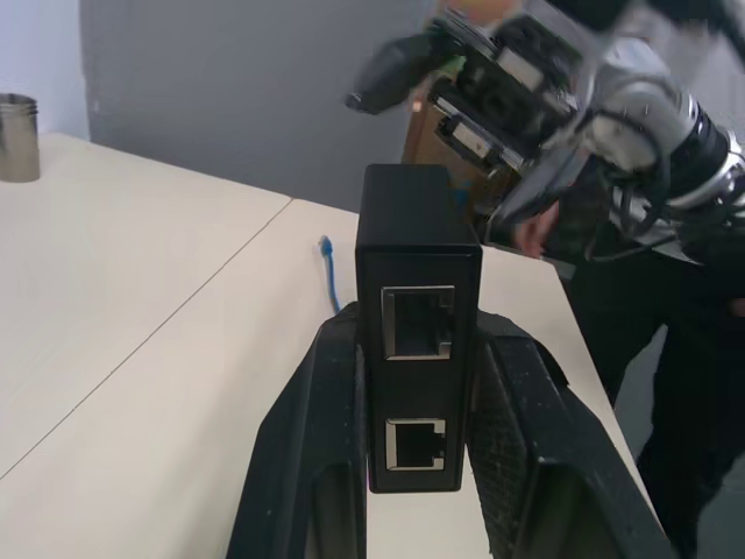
Tell me the width of the small black box in the real world. Report lengths in m. Number only.
Answer:
0.020
how long is the thing, the small black box
Report lengths in m. Number only.
Answer:
0.073
